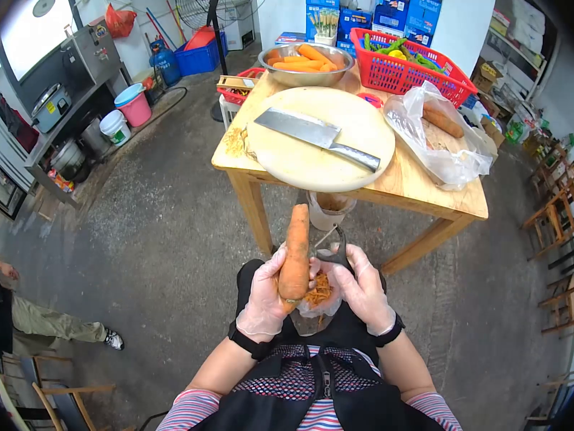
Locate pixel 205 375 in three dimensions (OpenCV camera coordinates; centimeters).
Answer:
(-12.9, 25.5, 26.7)

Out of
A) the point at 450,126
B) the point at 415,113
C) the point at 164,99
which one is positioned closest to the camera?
the point at 415,113

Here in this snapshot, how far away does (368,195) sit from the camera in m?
0.550

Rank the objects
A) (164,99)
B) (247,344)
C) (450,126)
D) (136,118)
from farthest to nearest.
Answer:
(164,99)
(136,118)
(450,126)
(247,344)

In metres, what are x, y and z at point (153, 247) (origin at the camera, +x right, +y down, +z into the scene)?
(-0.784, 0.187, 1.116)

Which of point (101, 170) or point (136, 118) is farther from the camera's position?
point (136, 118)

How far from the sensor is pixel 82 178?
1114mm

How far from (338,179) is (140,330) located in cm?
115.6

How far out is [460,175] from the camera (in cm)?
40.4

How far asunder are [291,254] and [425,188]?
380 millimetres

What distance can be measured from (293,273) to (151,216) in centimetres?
124.5

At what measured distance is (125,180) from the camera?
128.5 cm

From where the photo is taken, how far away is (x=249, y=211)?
0.738 m

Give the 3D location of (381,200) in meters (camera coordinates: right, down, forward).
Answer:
(0.250, -0.041, 0.543)

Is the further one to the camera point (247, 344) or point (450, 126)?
point (450, 126)

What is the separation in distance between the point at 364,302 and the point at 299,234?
0.146 m

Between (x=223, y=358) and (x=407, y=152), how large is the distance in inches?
24.74

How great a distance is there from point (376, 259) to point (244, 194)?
0.905m

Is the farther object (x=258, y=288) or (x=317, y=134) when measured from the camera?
(x=317, y=134)

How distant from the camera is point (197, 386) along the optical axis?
0.842 feet

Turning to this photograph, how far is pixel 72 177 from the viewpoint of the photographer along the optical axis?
1.041 metres

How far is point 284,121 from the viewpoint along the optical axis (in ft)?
1.681

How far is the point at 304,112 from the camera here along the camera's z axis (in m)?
0.529
